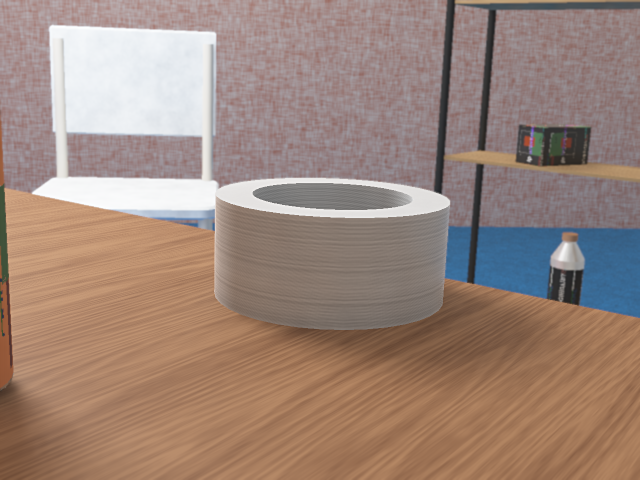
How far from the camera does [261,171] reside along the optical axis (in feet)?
12.686

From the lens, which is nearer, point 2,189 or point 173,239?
point 2,189

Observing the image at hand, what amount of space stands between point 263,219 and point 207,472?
0.453ft

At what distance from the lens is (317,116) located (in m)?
3.840

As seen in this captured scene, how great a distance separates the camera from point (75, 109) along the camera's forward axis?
2097mm

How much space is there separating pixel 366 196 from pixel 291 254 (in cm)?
9.3

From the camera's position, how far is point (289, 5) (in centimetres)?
371.2

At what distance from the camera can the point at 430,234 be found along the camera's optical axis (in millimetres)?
349

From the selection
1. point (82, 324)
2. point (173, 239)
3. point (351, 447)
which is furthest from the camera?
point (173, 239)

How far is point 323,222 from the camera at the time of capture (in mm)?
328

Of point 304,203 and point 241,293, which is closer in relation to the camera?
point 241,293

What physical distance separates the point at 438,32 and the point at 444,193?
77.7cm

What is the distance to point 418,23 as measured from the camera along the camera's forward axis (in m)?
3.799

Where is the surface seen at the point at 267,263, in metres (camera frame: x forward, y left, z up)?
(0.339, 0.022, -0.010)

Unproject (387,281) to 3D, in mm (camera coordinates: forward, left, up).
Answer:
(338, -28, -17)

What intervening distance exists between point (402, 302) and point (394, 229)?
3.3 centimetres

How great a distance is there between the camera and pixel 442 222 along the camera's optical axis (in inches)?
14.08

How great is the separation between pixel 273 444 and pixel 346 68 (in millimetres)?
3678

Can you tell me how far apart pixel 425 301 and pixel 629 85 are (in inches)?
157.69

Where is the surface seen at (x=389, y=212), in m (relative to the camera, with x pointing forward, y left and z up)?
(0.342, -0.030, 0.012)

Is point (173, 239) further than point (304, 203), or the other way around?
point (173, 239)

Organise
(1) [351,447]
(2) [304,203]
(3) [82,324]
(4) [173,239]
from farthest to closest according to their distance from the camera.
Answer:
(4) [173,239], (2) [304,203], (3) [82,324], (1) [351,447]

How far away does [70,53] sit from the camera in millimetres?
2065
